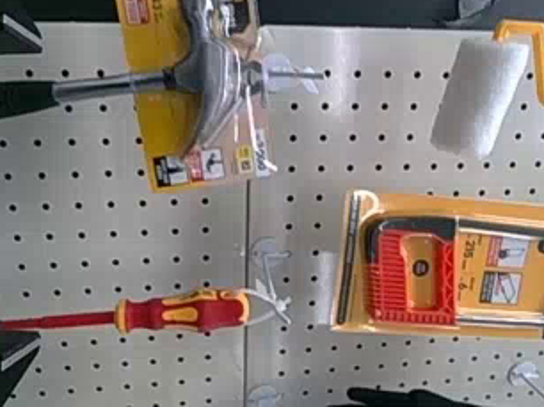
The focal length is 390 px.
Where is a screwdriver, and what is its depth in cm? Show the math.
Location: (208, 310)
Opposite edges: (124, 299), (124, 333)
Size in pixels = 333 − 299 = 34 px
Real size ≈ 2.5 cm
Distance = focal length × real size ÷ size in pixels = 390 × 2.5 ÷ 34 = 28.7 cm
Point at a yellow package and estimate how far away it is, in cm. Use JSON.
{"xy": [185, 167], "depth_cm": 27.3}
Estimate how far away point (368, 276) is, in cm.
31.2
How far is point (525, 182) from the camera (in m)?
0.395
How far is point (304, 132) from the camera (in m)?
0.362
